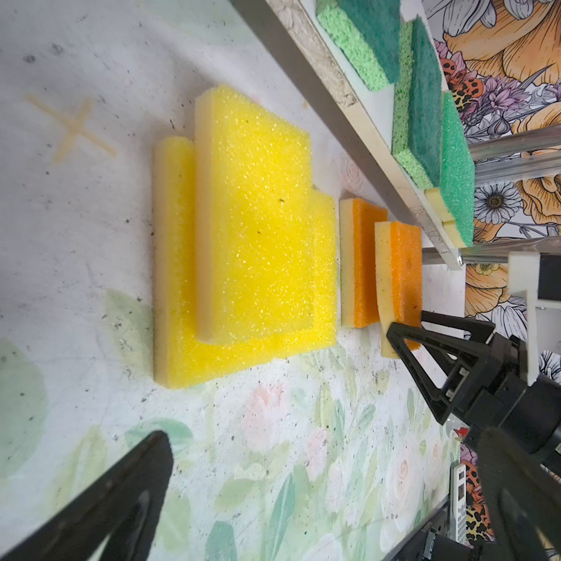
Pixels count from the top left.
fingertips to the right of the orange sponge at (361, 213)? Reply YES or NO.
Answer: NO
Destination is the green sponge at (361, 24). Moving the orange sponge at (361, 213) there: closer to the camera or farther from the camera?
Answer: closer
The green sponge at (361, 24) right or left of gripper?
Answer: right
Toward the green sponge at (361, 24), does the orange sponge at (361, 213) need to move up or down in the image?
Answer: up
